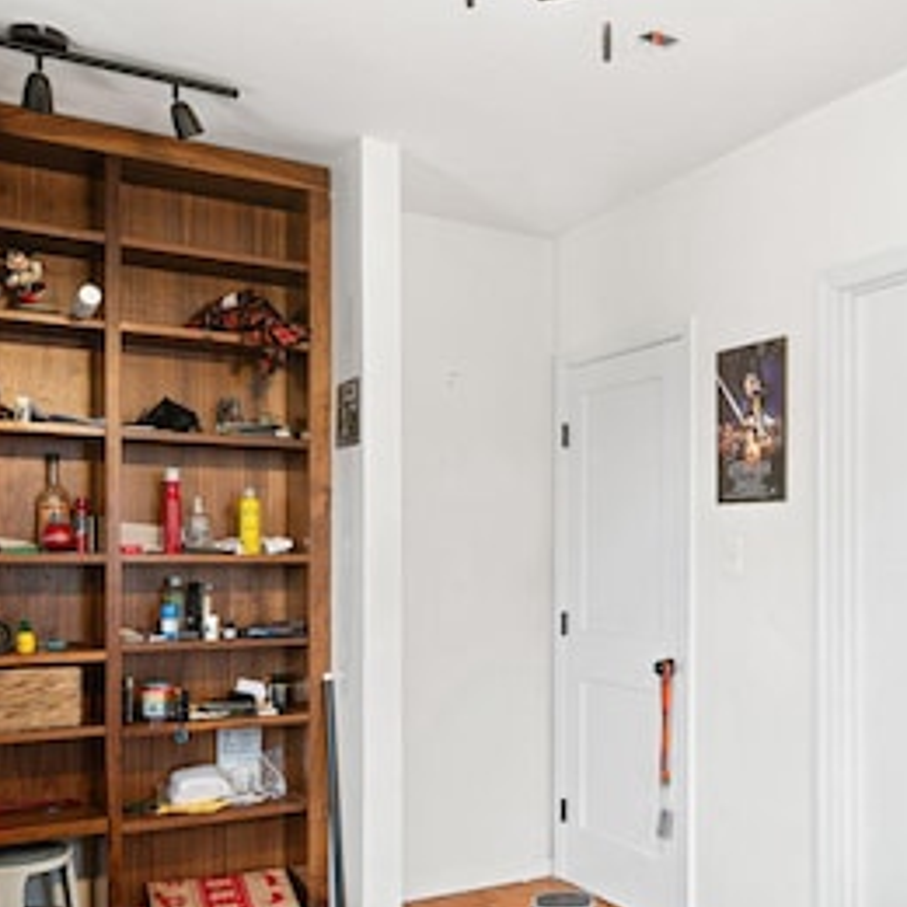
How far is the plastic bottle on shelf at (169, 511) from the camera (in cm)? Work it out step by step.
Endpoints: (169, 467), (173, 554)
Physical size ≈ 27.9 cm
Size in pixels = sqrt((173 - 169)^2 + (554 - 467)^2) = 87 px
Focal length ≈ 1150 px
Distance from the camera = focal length * physical size / size in pixels = 1150 * 27.9 / 87 = 368.8 cm
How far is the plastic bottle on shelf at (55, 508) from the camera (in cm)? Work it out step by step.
Endpoints: (55, 454), (55, 552)
Physical size ≈ 29.8 cm
Size in pixels = 552 - 454 = 98 px
Distance from the camera = focal length * physical size / size in pixels = 1150 * 29.8 / 98 = 349.7 cm
